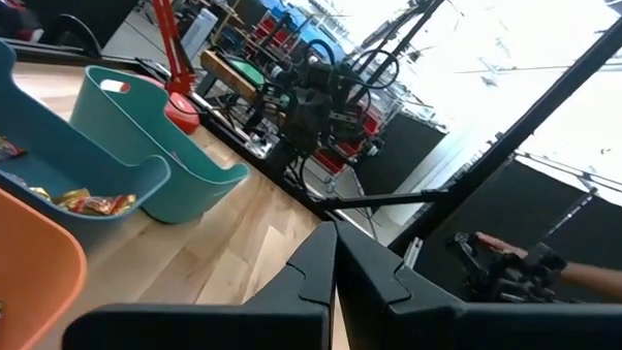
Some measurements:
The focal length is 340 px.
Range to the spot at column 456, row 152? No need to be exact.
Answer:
Its depth is about 434 cm.
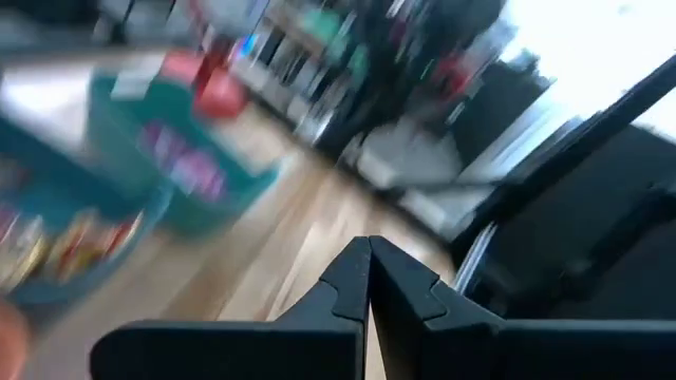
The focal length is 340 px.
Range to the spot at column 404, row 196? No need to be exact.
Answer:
Its depth is about 77 cm.
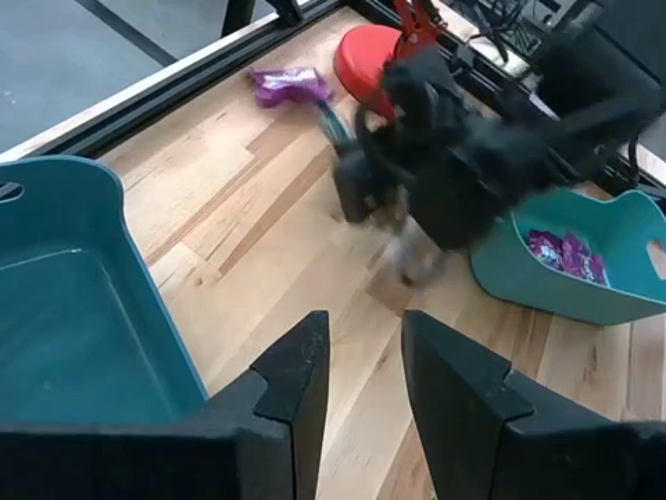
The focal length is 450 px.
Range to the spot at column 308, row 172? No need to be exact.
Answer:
Its depth is about 43 cm.
